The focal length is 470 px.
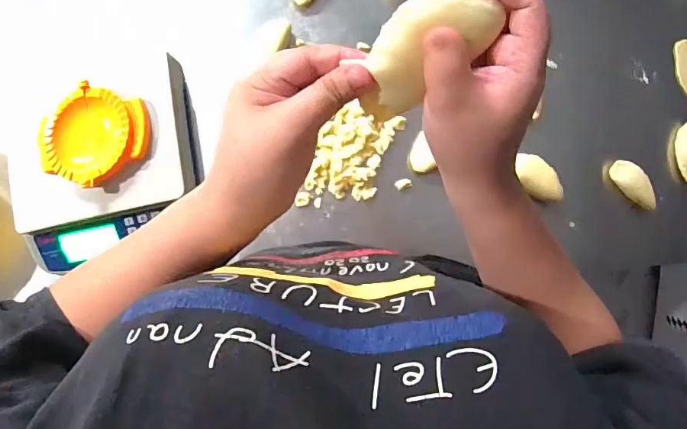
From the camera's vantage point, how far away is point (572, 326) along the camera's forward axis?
0.284m

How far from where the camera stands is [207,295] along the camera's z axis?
0.667ft

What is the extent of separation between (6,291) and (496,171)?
0.671m

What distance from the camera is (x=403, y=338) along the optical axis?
211 millimetres

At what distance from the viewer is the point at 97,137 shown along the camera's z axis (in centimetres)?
42.4

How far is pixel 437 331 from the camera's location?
20.9cm

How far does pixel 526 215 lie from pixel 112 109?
1.296 ft

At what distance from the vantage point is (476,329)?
8.07 inches

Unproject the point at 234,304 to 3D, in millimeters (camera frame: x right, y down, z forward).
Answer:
(-48, 40, 201)

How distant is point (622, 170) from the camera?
1.800ft

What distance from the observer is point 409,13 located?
0.208 meters

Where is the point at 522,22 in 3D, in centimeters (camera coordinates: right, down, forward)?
(8.7, -9.3, 20.0)

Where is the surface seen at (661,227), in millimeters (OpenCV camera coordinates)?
(1185, 12, 1447)

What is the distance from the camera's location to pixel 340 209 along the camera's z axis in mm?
528
